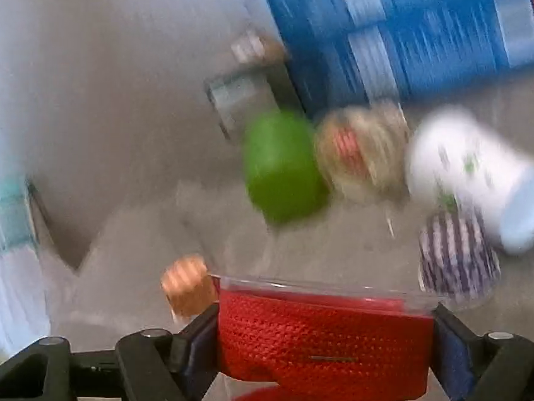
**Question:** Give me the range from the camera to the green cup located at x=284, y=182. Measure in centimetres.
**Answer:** Approximately 38.7 centimetres.

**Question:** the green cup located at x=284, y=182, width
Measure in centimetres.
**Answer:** Something like 6.1 centimetres.

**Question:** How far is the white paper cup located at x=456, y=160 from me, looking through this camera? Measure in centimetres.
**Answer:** About 28.1 centimetres.

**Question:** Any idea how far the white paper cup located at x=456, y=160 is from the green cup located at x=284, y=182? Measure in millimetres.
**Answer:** That's roughly 157 millimetres.

